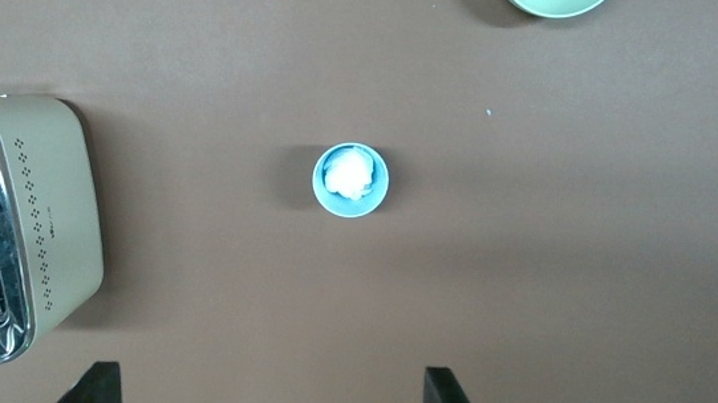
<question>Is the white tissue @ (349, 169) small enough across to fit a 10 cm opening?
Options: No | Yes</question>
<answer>Yes</answer>
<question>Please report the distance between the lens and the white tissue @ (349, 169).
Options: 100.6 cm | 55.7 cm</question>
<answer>55.7 cm</answer>
